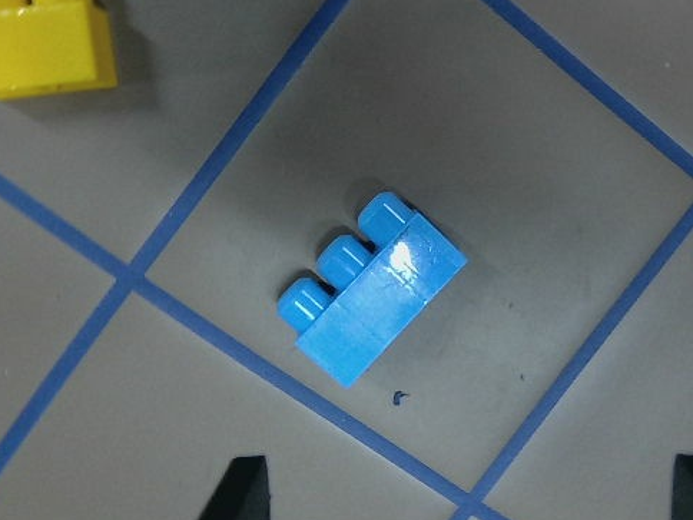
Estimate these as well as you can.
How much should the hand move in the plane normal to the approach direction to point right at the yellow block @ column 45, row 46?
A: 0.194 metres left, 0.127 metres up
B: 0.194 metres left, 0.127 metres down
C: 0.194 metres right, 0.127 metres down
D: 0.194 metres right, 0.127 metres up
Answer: A
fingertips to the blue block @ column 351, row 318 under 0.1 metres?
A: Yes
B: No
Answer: B
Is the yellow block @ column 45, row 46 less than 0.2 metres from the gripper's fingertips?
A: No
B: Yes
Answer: A
